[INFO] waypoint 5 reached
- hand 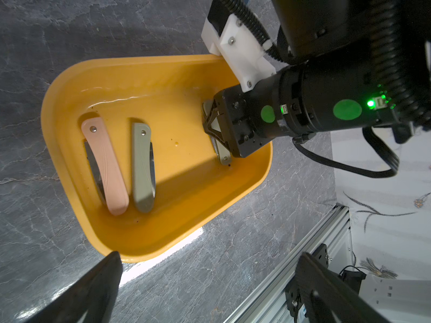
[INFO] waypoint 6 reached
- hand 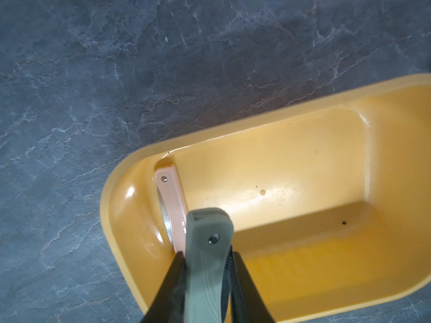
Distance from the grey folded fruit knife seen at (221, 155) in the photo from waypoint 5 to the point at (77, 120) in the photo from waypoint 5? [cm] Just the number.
19.0
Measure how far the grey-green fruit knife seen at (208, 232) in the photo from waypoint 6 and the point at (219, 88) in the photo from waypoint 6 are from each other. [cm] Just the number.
11.9
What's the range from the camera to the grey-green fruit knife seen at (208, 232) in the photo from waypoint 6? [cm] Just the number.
7.6
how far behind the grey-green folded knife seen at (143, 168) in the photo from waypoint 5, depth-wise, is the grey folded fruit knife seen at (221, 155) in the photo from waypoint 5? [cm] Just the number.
8.0
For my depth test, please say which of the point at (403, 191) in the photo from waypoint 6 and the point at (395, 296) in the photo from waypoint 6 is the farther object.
point at (403, 191) in the photo from waypoint 6
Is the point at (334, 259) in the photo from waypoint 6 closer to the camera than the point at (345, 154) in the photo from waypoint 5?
yes
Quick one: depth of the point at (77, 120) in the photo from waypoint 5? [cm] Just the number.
17.3
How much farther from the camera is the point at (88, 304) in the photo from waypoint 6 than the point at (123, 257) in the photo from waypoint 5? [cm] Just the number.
7.4
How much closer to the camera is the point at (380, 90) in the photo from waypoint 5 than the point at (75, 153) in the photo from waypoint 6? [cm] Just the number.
6.0
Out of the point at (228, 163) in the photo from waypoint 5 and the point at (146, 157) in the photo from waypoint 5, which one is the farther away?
point at (228, 163) in the photo from waypoint 5
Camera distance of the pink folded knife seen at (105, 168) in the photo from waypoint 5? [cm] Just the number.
18.4
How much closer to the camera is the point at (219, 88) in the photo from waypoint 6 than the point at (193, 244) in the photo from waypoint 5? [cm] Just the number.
11.2
